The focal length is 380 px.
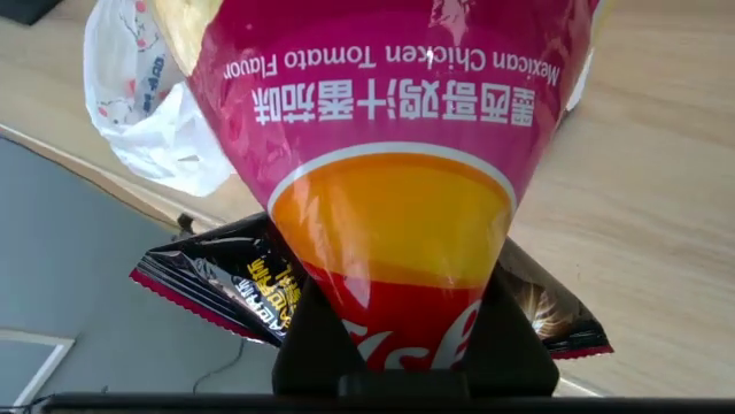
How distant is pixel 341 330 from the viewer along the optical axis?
0.073m

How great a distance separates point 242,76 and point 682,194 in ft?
1.137

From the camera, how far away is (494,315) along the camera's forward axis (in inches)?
3.09

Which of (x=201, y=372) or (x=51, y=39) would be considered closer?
(x=51, y=39)

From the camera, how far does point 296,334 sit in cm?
7.2

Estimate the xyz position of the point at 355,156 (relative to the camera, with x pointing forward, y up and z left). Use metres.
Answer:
(0.060, 0.008, 0.002)

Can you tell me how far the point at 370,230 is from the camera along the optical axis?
6.2cm

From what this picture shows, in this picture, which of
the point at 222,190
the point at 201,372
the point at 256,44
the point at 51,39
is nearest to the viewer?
the point at 256,44

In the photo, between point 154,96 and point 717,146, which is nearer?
point 717,146

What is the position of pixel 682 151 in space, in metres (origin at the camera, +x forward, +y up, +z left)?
(0.303, 0.046, -0.256)

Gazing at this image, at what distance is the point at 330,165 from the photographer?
6.2 cm

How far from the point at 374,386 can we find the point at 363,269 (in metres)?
0.019

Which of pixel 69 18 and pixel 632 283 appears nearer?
pixel 632 283

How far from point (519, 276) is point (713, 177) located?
294 millimetres

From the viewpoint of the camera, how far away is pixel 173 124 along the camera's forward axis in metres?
0.332

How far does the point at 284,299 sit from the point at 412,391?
2.37 inches

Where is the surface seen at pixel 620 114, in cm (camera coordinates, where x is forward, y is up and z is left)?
(33.1, 8.3, -22.5)

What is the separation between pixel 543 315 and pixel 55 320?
199.4 centimetres

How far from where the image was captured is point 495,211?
6.6 centimetres

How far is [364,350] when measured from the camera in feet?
0.226

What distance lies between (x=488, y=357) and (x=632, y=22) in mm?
446

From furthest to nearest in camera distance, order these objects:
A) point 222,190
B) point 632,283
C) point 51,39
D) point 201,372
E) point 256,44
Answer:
1. point 201,372
2. point 51,39
3. point 222,190
4. point 632,283
5. point 256,44

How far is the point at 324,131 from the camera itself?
6.1 cm
